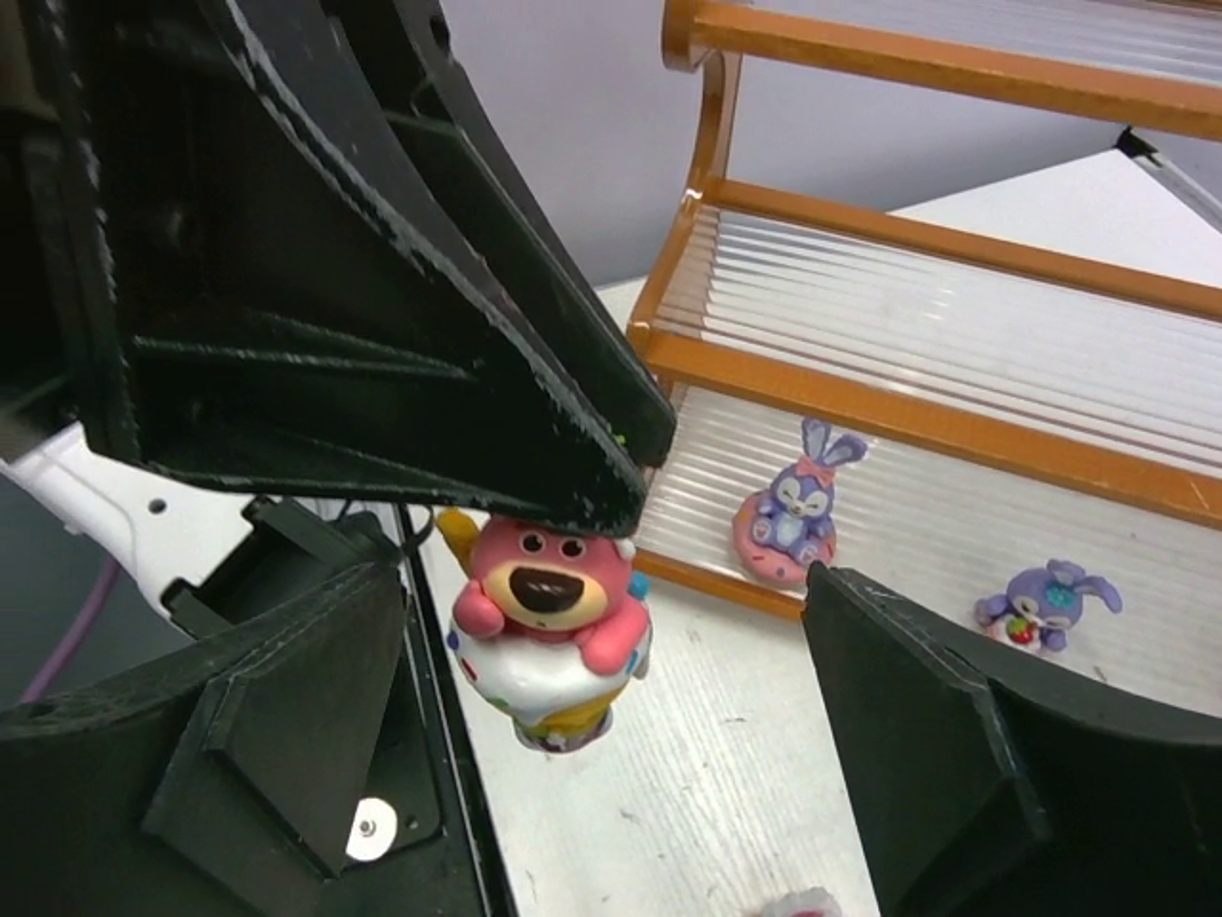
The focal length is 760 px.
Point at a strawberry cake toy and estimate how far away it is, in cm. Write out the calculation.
Location: (548, 639)
Endpoints: (449, 634), (650, 634)
Span in pixels = 650 − 449 = 201 px
Actual span ≈ 3.8 cm
Distance = focal length × actual span ÷ span in pixels = 760 × 3.8 ÷ 201 = 14.4 cm
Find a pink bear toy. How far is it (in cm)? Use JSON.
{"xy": [554, 587], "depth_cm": 13.1}
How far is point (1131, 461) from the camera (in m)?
0.318
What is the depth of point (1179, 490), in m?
0.310
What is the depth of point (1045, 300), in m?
0.374
